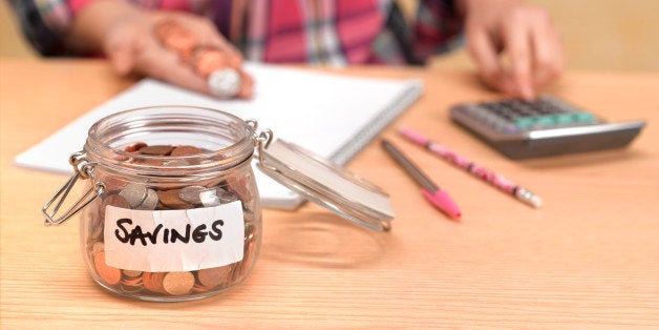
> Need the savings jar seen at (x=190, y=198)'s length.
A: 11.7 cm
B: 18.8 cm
B
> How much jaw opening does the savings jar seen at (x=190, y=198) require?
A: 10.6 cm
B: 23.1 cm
A
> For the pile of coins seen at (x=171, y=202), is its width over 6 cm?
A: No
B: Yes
B
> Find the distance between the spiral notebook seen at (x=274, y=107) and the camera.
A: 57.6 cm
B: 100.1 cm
B
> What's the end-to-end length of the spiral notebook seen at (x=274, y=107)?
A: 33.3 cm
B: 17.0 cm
A
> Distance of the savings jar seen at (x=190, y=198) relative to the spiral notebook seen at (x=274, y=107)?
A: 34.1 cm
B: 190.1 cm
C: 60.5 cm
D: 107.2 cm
A
